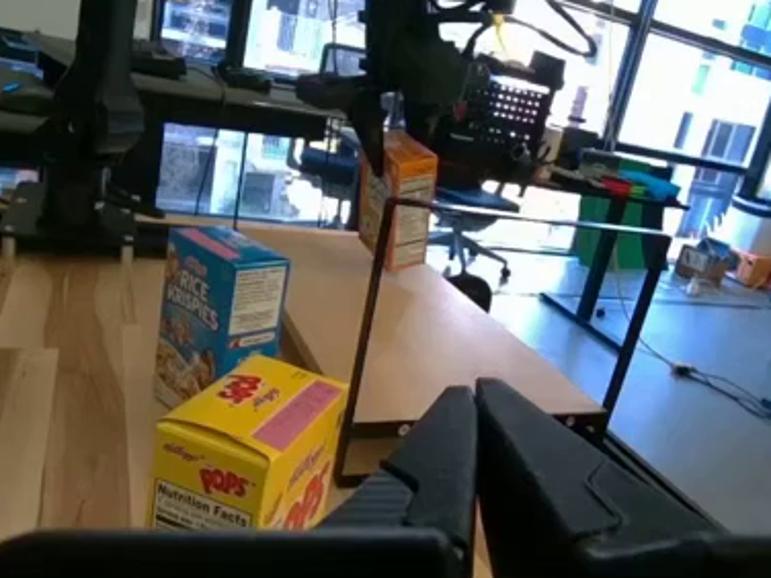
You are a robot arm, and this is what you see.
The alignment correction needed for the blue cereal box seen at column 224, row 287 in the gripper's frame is 124 millimetres to the left and 83 millimetres down.
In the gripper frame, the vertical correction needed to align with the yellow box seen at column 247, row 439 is 68 millimetres down.
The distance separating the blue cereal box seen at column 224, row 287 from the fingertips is 311 millimetres.
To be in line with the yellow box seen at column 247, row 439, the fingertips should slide 66 millimetres to the left.
